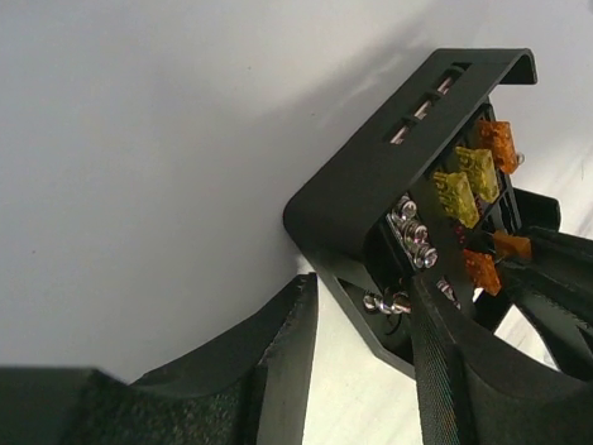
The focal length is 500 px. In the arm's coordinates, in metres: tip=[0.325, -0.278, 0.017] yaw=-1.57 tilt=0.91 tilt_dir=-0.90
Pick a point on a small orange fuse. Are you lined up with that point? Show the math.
Small orange fuse: pixel (479, 264)
Spot straight below the gripper: (342, 278)
Gap right in the picture ~ 0.041 m
Gap up in the picture ~ -0.002 m
Picture right, in the arm's axes = (cos(yaw), sin(yaw)) = (cos(-1.57), sin(-1.57)) = (0.001, -1.000)
Picture up, in the arm's axes = (-sin(yaw), cos(yaw)) = (1.000, 0.001)
Move = gap right * picture right + gap up * picture up = 0.041 * (0.001, -1.000) + (-0.002) * (1.000, 0.001) = (-0.002, -0.041) m
Target = tip + move = (0.325, -0.278) + (-0.002, -0.041) = (0.323, -0.319) m
Distance to move = sqrt((-0.002)**2 + (-0.041)**2) = 0.041 m
Lined up (within 0.02 m)? 0.041 >= 0.02, so no
